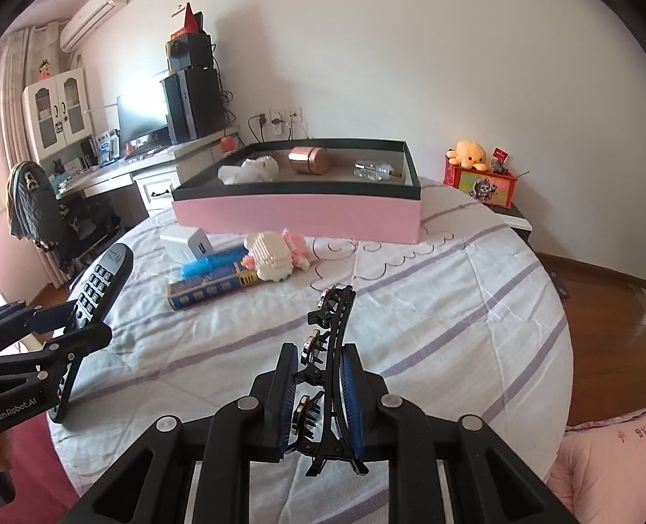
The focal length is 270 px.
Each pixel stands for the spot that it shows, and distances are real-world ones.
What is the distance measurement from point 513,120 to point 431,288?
1367 millimetres

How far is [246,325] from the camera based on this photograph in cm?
17.9

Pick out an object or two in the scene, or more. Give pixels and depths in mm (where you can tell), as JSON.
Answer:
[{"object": "clear bottle", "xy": [374, 170]}, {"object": "blue marker", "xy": [211, 264], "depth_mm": 223}, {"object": "white charger block", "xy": [189, 246], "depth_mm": 222}, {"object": "copper tin", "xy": [309, 160], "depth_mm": 402}, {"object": "black hair clip", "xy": [331, 336], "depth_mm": 114}, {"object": "pink box", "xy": [298, 211], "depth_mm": 259}]

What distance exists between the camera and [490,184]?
3.284 ft

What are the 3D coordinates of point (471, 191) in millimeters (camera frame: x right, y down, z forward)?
(664, -330, 1047)

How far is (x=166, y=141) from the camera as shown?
3.862ft

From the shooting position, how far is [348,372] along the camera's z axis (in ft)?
0.296

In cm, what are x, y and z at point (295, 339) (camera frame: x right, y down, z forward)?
(-1.8, 5.0, 16.6)

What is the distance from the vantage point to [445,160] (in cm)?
118.8

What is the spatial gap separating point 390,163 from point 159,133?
60.45 inches

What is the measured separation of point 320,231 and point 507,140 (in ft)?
4.405

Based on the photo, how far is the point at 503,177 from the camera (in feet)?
3.152

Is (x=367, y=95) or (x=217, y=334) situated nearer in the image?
(x=217, y=334)

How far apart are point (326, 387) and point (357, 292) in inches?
4.30

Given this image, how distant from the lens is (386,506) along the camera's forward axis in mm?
78

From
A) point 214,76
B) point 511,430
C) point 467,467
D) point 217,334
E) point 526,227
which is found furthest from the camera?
point 214,76

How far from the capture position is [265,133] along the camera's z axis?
4.259 ft

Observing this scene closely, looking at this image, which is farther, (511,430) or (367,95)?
(367,95)
